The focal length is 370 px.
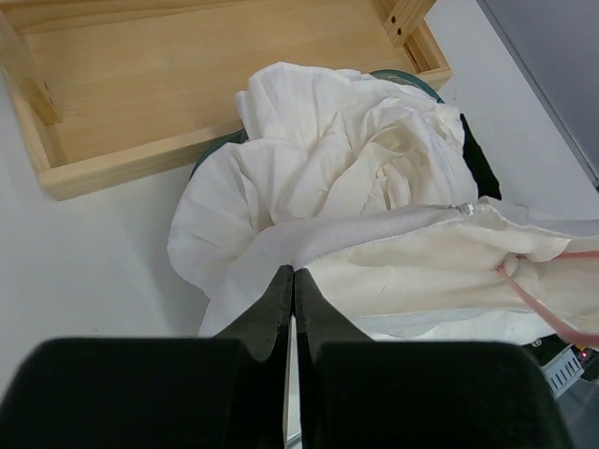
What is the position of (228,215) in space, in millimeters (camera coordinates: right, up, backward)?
(-62, 11, -316)

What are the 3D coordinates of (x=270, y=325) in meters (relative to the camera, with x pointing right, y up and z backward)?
(-0.007, -0.023, -0.085)

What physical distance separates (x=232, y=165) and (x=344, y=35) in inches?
15.23

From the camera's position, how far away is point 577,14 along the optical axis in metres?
0.655

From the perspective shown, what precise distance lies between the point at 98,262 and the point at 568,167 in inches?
29.79

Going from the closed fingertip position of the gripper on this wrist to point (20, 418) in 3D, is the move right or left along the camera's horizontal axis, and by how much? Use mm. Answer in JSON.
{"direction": "left", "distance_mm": 21}

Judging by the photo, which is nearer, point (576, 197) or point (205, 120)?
point (205, 120)

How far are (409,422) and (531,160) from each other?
2.363 ft

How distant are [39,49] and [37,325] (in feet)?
1.096

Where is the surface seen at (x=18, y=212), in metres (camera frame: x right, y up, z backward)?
(-0.314, 0.017, -0.400)

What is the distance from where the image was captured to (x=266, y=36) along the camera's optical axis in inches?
21.30

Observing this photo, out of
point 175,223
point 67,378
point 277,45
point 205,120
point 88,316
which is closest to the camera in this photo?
point 67,378

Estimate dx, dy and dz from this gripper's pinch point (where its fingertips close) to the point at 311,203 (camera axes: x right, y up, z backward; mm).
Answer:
(10, 39, -150)

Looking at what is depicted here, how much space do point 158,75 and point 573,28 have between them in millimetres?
736

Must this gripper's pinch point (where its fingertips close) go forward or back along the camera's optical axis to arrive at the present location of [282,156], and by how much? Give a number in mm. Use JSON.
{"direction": "forward", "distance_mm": 159}

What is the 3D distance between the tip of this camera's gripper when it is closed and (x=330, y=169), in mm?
182

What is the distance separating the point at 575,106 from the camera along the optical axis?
0.712m

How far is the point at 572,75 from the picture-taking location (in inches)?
27.44

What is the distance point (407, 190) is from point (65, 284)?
37.1cm

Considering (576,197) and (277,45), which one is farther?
(576,197)

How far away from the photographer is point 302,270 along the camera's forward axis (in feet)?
0.441

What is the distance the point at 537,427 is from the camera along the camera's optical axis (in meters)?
0.029

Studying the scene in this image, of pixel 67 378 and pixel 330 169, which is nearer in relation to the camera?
pixel 67 378

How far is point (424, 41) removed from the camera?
56.6 centimetres

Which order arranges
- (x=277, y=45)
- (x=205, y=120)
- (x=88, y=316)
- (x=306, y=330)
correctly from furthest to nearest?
(x=277, y=45)
(x=205, y=120)
(x=88, y=316)
(x=306, y=330)

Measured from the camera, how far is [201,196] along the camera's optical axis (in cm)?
31.6

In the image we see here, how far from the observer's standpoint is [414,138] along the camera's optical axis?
12.53 inches
